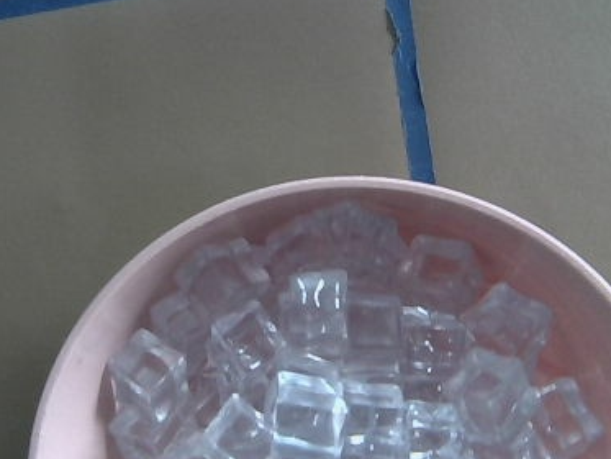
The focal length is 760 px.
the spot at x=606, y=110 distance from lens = 32.0 centimeters
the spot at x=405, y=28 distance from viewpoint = 32.0 centimeters
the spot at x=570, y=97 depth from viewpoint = 32.0 centimeters
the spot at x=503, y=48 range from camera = 32.0 centimeters
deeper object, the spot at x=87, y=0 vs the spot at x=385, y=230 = The spot at x=87, y=0
